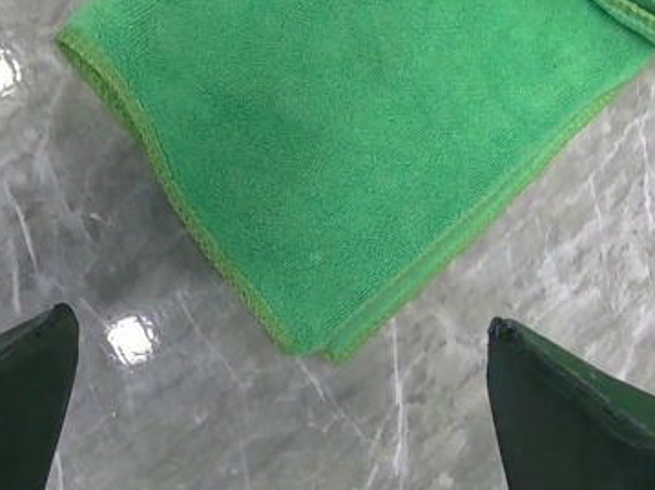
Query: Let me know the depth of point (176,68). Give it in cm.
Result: 23 centimetres.
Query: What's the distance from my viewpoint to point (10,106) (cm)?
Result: 22 centimetres.
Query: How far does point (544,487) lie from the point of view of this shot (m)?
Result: 0.11 metres.
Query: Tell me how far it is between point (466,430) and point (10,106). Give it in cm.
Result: 21 centimetres.
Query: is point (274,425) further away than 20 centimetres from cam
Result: Yes.
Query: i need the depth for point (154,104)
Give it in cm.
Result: 22 centimetres.
